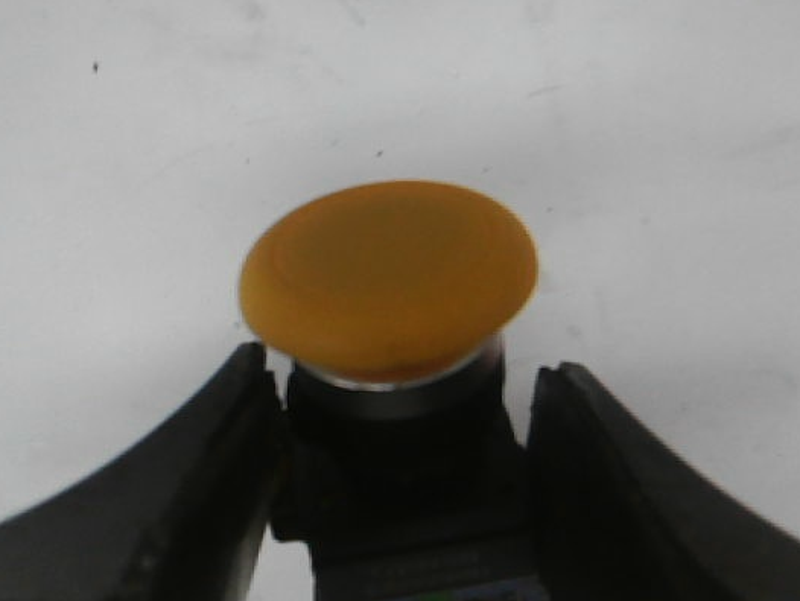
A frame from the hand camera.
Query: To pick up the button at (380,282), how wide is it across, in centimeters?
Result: 4.2
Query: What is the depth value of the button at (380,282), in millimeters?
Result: 101
